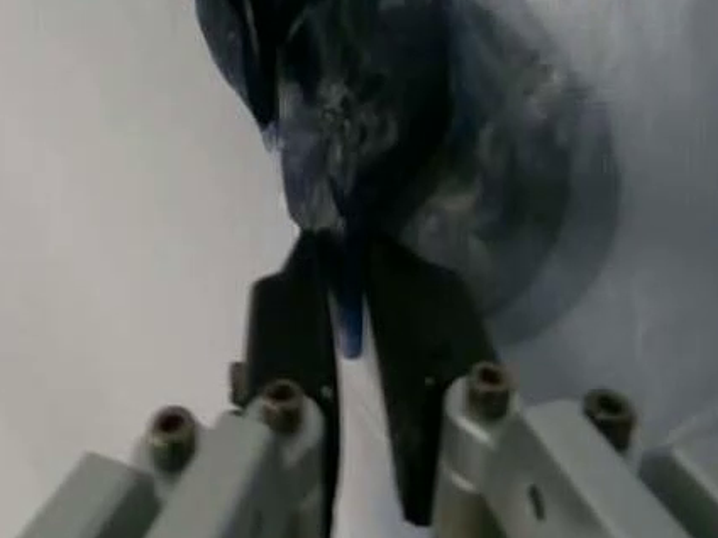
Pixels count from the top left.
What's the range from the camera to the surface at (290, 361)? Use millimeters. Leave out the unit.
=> 97
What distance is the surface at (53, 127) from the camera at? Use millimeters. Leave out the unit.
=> 226
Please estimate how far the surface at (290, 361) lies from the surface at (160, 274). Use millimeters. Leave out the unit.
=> 145
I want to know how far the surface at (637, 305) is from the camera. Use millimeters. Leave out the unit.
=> 123
